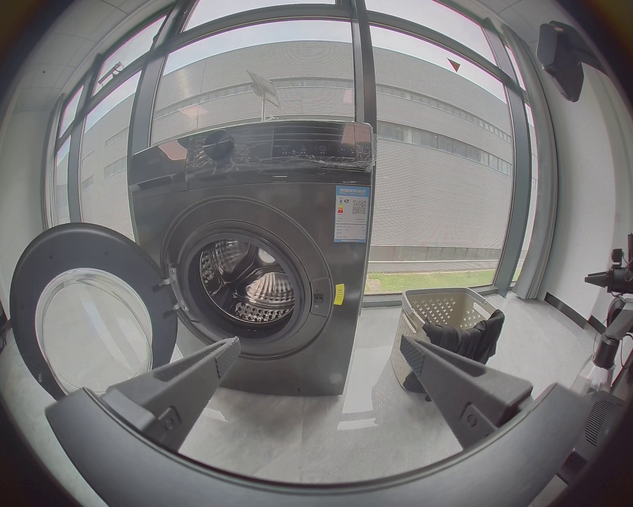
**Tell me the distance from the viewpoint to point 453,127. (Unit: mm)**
773mm

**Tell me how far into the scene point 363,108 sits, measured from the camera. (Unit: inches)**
26.4in

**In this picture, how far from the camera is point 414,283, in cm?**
113.7cm

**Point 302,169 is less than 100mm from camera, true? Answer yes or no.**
no

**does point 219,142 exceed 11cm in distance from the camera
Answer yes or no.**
yes

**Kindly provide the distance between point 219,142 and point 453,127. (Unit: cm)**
135.4cm

